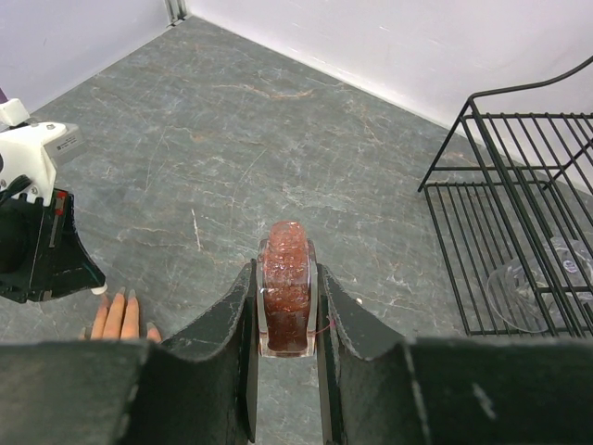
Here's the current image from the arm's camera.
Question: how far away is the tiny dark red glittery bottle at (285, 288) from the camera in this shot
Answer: 11.5 centimeters

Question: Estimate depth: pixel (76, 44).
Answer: 67.6 centimeters

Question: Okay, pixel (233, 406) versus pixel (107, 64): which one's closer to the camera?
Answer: pixel (233, 406)

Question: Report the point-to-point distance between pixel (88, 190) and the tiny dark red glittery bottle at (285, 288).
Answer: 49.7 centimeters

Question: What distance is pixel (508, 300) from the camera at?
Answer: 43.6 centimeters

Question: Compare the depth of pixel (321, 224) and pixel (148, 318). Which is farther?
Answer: pixel (321, 224)

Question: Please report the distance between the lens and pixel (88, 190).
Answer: 51.2 centimeters

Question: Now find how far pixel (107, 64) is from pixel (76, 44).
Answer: 5.9 centimeters

